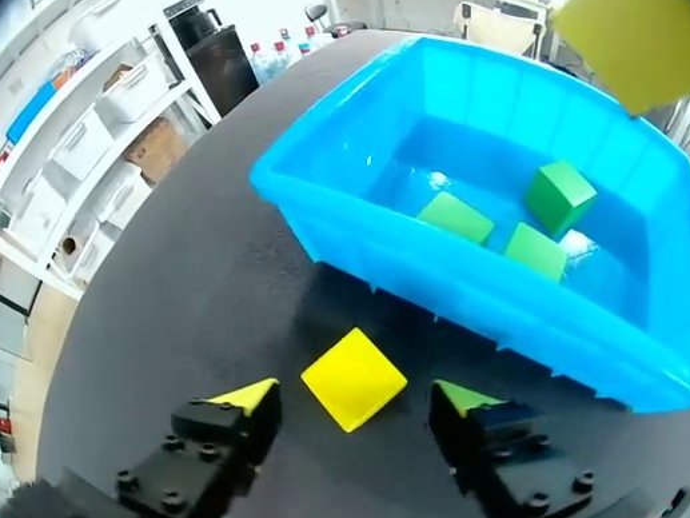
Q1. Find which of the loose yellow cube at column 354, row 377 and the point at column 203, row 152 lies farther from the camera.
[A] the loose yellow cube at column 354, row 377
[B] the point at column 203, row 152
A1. B

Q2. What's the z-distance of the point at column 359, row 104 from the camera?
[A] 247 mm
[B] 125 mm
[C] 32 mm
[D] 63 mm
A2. B

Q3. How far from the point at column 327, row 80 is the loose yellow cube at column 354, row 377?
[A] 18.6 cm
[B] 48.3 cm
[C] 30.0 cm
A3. C

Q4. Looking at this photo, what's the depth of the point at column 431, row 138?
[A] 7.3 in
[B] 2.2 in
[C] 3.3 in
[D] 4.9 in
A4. A

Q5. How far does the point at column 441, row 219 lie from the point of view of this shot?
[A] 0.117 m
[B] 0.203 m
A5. A

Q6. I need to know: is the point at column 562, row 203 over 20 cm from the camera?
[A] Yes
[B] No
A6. B

